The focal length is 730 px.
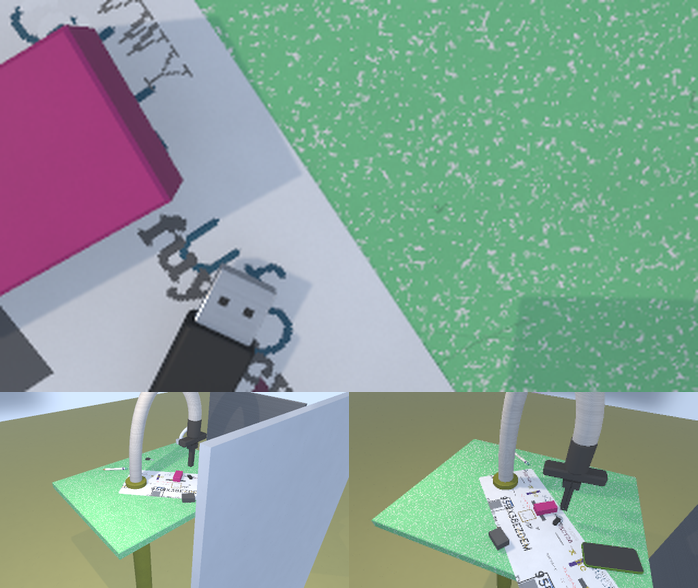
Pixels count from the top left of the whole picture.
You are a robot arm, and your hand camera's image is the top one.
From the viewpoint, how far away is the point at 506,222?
149mm

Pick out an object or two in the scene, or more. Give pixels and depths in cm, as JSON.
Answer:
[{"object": "plug", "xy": [204, 361], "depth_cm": 13.7}]

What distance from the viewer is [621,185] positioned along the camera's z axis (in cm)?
15.0

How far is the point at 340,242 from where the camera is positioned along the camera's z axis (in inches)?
5.70

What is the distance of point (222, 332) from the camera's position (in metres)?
0.138

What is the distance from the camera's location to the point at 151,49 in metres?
0.133

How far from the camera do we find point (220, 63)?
0.135 m

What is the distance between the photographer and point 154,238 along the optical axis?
0.459 feet

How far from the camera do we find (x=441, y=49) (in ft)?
0.460
